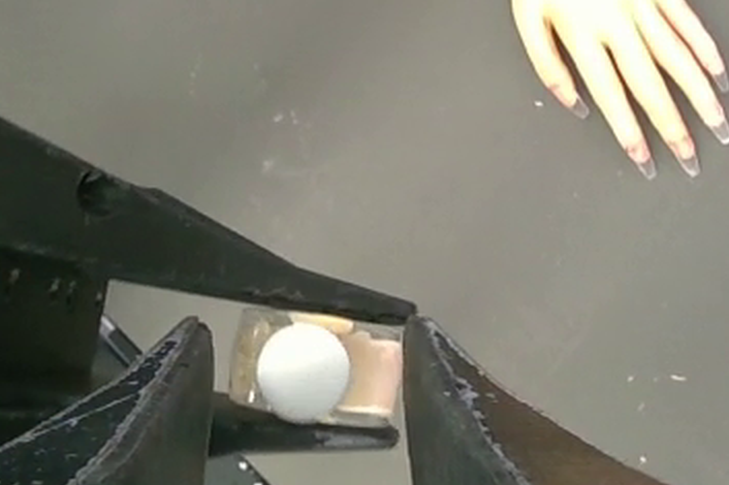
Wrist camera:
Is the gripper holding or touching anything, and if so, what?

The gripper has a small clear object with a round white top between its jaws.

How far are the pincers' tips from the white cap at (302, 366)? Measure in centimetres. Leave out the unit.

1.4

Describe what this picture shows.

Dark gripper jaws surround a small clear container with a round white top over a grey surface, with a hand with long nails at the upper right.

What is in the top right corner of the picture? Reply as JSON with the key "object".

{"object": "hand"}

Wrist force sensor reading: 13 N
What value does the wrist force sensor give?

The wrist force sensor reads 13 N.

